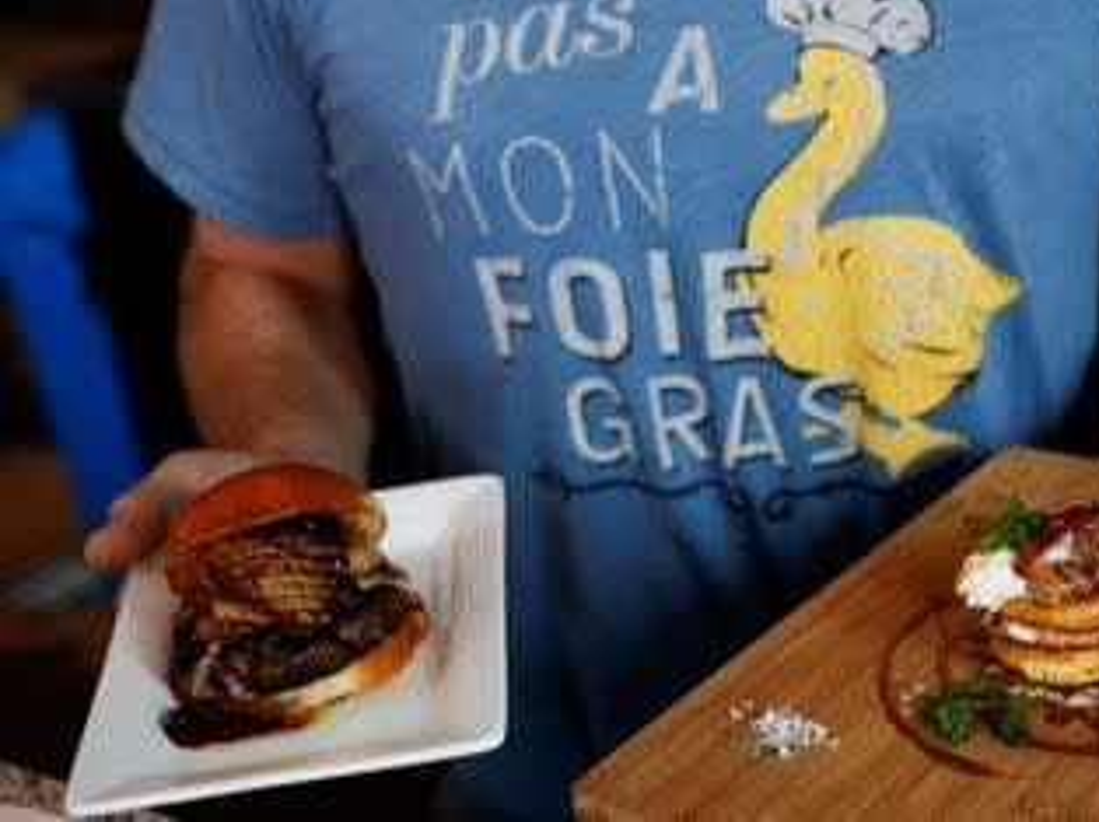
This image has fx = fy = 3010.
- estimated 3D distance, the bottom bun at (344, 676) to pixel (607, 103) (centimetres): 28.9
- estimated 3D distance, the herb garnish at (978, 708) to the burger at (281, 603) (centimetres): 31.8
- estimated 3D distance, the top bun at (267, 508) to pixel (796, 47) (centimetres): 31.5
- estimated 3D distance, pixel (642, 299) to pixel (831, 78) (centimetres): 13.7
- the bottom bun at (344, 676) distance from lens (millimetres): 1261
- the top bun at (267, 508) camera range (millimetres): 1276
